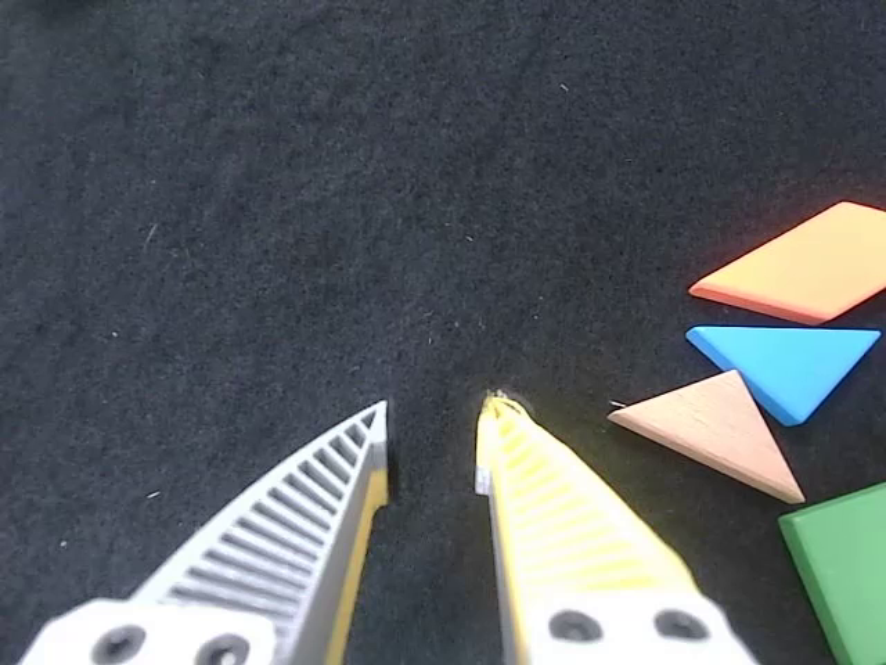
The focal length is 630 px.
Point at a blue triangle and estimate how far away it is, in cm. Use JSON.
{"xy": [789, 363], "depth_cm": 15.5}
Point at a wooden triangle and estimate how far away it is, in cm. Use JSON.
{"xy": [713, 431], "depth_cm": 15.0}
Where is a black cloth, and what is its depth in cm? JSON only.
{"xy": [278, 208], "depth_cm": 17.7}
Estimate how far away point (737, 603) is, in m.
0.147
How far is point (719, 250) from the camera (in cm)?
17.0
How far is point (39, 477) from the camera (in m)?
0.159
